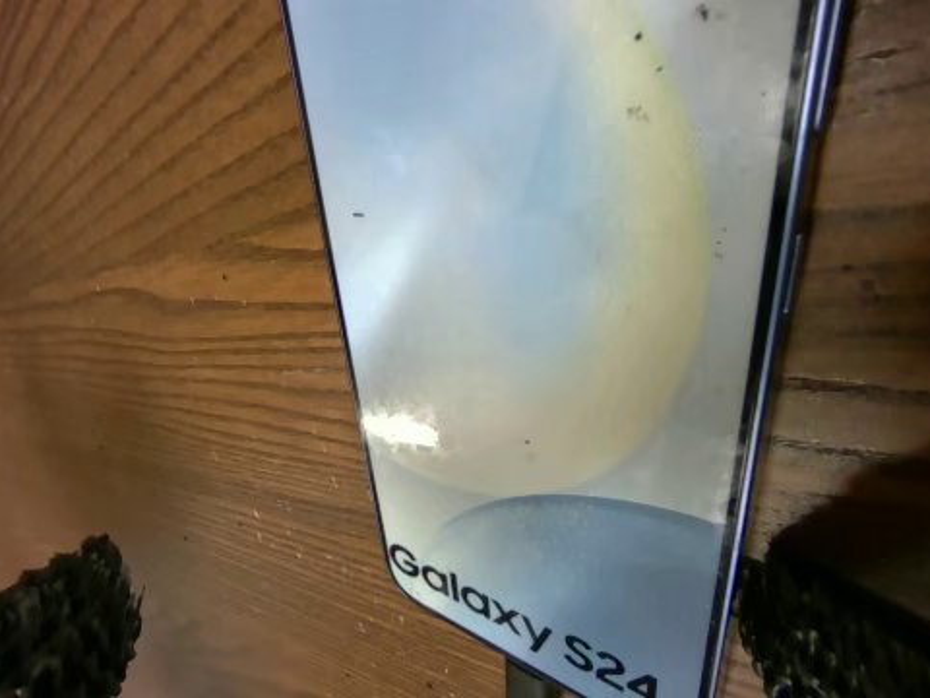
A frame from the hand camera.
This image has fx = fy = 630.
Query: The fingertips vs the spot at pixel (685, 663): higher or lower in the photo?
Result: Higher.
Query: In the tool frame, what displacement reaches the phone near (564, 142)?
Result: Right by 0.014 m / up by 0.062 m / forward by 0.010 m.
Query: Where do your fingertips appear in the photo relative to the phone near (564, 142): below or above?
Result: Below.
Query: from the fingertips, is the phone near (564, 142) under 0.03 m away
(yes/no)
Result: No.
